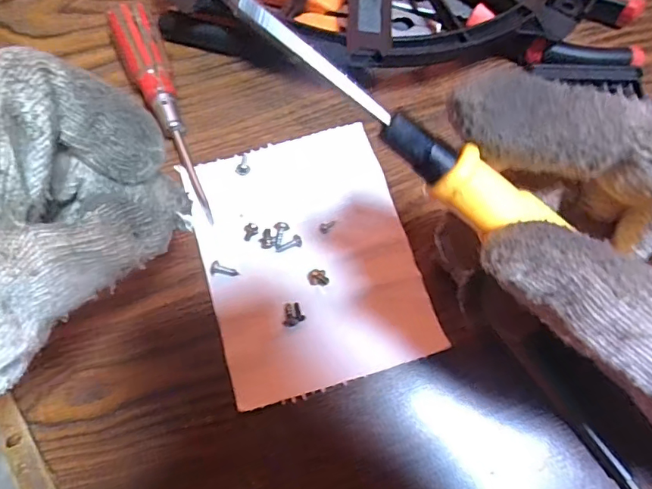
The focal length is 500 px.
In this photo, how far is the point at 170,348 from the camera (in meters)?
0.24

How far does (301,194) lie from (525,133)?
139mm

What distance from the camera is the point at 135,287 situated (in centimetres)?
25.0

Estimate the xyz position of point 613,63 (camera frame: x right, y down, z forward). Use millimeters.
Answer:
(157, -99, 284)

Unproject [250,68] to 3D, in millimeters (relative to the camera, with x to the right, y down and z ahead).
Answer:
(-45, -104, 290)

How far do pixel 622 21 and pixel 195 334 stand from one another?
29.9 cm

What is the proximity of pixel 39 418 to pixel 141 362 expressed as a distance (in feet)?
0.17

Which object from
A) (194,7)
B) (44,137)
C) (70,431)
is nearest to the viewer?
(44,137)

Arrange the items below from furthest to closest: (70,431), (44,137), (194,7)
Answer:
(194,7) → (70,431) → (44,137)

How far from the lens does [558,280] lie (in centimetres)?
13.7

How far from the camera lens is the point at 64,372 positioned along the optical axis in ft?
0.77

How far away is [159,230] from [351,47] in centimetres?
14.3

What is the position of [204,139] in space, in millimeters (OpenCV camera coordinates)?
(-68, -59, 274)

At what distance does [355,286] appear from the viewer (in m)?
0.25

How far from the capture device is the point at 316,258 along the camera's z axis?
0.839ft

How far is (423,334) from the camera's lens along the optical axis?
0.791 feet

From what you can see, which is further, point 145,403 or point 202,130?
point 202,130

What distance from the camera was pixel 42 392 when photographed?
9.02 inches

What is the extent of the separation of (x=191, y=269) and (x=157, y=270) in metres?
0.02

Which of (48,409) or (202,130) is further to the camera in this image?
(202,130)

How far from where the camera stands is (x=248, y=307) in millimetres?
246

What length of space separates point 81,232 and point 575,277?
142 mm

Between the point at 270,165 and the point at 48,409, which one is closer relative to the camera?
the point at 48,409
